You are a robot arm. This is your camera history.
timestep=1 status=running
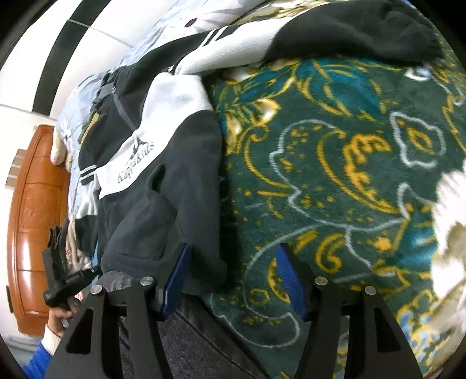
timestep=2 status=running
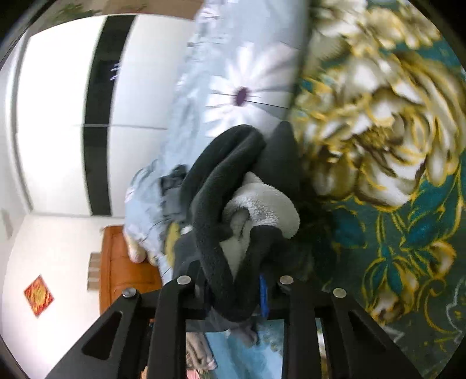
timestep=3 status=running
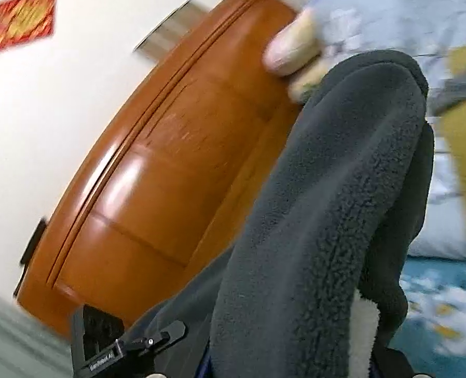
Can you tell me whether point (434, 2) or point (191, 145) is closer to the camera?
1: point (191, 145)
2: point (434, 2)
2
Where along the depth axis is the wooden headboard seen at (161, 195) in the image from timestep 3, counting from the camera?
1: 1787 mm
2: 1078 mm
2
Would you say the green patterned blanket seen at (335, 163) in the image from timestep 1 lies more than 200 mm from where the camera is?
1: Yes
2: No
2
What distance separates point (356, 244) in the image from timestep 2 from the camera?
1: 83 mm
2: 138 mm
2
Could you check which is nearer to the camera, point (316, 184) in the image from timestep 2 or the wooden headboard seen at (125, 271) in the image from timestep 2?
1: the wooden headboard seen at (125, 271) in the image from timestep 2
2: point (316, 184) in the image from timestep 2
2
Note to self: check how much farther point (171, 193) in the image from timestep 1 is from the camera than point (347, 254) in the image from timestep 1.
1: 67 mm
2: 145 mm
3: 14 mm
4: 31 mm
1
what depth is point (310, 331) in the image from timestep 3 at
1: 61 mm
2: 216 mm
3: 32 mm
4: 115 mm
1
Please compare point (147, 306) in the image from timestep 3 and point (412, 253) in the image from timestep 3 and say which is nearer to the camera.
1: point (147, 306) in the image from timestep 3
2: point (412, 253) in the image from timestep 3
2
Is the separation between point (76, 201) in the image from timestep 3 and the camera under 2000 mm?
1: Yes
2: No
1
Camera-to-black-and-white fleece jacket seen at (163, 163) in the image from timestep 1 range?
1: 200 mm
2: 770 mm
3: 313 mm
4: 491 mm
1
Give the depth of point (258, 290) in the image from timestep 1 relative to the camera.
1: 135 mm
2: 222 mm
1
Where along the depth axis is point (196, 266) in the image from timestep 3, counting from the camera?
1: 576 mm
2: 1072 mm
2
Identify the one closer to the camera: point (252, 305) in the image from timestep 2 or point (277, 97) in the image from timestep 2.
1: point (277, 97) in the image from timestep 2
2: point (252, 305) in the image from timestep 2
2
